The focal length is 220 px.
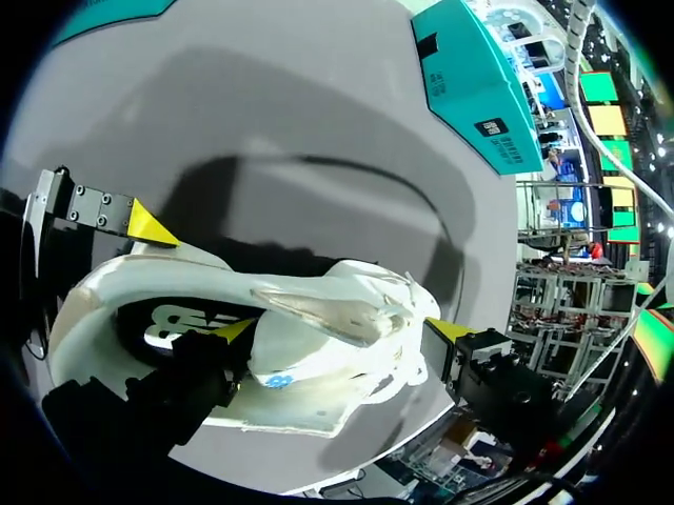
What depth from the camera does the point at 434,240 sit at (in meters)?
0.290

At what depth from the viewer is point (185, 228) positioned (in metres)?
0.132

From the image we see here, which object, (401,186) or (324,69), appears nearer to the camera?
(324,69)

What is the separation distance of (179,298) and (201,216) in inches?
2.56

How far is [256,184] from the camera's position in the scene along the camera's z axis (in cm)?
16.1

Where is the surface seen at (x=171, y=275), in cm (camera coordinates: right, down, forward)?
(-6.4, 1.2, 6.5)

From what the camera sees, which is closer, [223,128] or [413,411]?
[223,128]

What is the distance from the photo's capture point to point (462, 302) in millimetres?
356

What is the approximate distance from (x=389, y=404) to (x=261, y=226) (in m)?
0.301

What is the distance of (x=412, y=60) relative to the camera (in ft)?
0.898

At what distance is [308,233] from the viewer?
0.613ft

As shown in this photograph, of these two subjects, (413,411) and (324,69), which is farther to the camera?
(413,411)

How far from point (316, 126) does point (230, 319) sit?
17.4cm

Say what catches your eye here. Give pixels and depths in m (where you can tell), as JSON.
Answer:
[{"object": "dark insole", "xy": [170, 317], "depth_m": 0.094}, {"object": "raised tongue", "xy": [328, 305]}, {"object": "shoe", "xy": [317, 348]}]

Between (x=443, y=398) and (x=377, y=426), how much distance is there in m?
0.223

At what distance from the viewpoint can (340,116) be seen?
0.201 m

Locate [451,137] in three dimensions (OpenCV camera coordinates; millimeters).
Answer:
(189, -182, 323)

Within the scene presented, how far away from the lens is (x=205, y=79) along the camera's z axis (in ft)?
0.411
